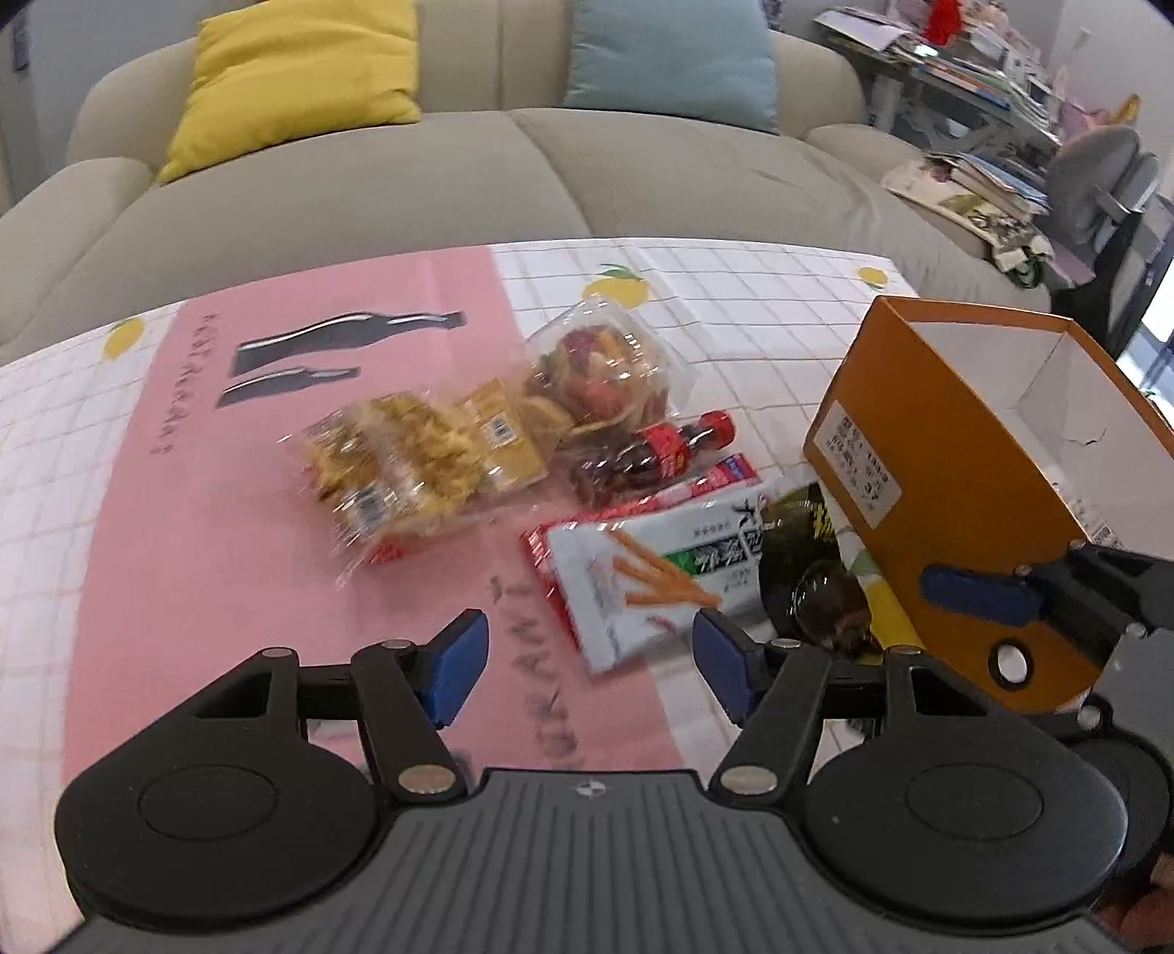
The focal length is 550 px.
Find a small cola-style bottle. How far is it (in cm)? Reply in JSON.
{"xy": [662, 452], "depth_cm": 27.5}
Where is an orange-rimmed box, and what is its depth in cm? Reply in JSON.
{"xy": [972, 435], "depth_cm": 20.1}
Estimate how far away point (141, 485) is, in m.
0.25
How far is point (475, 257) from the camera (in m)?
0.44
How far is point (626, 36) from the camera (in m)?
0.79
